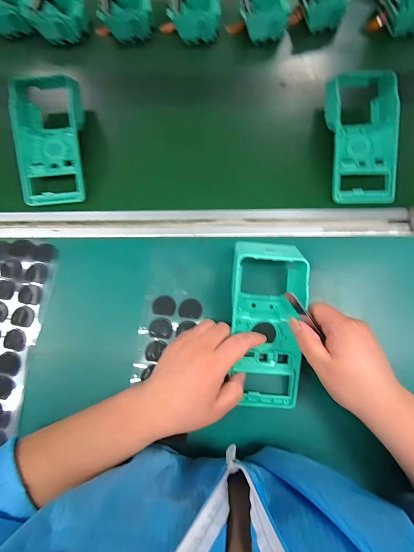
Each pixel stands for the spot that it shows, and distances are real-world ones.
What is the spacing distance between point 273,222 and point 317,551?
0.317 m

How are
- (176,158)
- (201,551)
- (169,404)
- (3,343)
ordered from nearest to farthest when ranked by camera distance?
(201,551) < (169,404) < (3,343) < (176,158)

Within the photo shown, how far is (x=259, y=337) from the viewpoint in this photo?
0.956ft

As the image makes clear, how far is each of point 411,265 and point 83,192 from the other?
19.56 inches

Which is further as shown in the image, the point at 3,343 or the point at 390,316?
the point at 390,316

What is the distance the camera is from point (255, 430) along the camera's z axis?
324 millimetres

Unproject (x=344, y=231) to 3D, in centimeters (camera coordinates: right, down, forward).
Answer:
(18.7, -6.0, 36.4)

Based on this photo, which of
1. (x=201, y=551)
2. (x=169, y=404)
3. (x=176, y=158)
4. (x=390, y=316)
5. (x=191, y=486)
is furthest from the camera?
(x=176, y=158)

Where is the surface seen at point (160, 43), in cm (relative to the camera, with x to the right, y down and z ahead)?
(-8.3, -41.7, 48.1)

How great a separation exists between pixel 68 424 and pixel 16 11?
1.976 feet

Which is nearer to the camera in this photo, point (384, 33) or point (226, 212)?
point (226, 212)

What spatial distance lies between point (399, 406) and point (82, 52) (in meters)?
0.671

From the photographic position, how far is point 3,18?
1.391ft

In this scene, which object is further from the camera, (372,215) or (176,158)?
(176,158)

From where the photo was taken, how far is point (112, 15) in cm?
41.4

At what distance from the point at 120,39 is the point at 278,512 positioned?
0.652 metres

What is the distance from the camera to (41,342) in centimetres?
34.1

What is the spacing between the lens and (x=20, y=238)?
1.211ft

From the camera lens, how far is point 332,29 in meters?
0.451

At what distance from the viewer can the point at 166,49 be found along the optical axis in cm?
49.1

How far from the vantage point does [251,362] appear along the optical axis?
0.305 metres

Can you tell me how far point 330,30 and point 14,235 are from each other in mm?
597

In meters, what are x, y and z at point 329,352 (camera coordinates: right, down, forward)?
(0.120, 0.075, 0.264)
